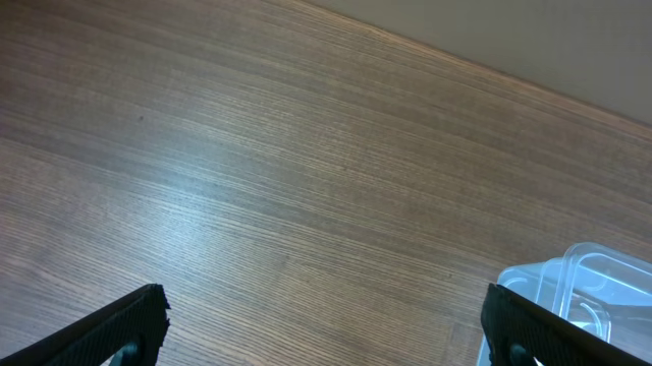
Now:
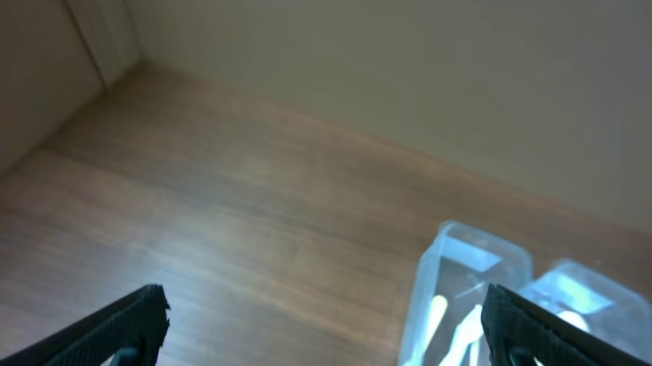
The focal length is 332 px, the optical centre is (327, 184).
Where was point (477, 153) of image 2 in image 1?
[624, 71]
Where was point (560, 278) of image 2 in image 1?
out of view
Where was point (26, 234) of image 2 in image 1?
out of view
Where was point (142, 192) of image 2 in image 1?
[29, 165]
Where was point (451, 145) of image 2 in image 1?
[573, 58]
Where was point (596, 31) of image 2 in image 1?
out of view
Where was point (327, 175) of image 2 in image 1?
[340, 120]
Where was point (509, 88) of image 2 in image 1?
out of view
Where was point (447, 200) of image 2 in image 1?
[550, 161]
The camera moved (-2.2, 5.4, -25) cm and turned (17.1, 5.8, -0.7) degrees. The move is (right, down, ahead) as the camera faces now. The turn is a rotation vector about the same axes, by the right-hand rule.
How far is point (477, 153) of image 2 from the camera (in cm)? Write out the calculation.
Match in image 1: (624, 71)
Lens distortion: small
Without the rotation = (624, 71) rotated by (-17.1, -5.8, 0.7) degrees = (557, 182)
Disparity in x = 557 - 477 = 80 px
Pixels from centre = 557 - 327 = 230 px
Depth = (focal length × move right - pixels from centre × move ahead) / disparity = (332 × (-2.2) - 230 × (-25)) / 80 = (-730.4 - (-5750)) / 80 = 5019.6 / 80 = 62.7 cm
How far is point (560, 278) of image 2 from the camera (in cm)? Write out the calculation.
Match in image 1: out of view, so can't triangulate
Estimated depth ≈ 47.9 cm
